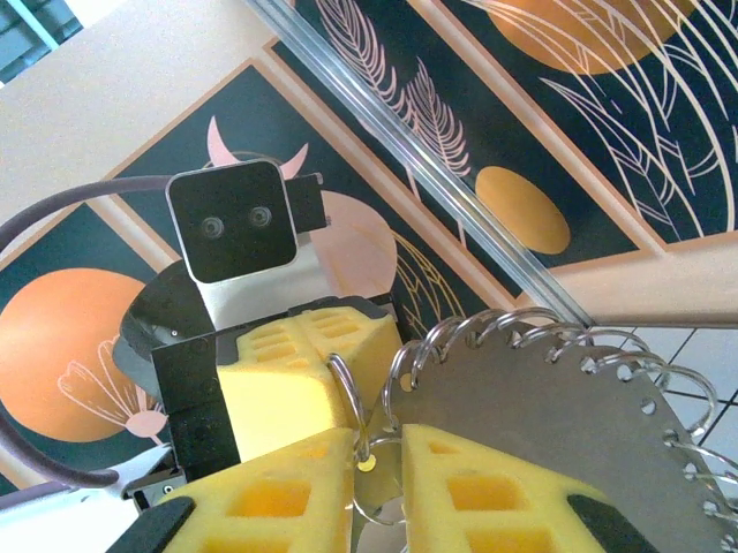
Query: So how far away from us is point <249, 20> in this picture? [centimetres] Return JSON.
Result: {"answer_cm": 76.6}
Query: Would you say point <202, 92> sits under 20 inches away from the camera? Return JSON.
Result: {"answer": false}
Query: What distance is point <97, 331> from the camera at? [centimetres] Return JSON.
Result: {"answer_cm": 68.6}
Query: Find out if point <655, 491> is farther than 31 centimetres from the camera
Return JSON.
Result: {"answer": false}
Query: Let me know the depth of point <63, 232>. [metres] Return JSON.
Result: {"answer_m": 0.687}
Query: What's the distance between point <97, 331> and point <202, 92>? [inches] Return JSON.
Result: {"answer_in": 16.3}
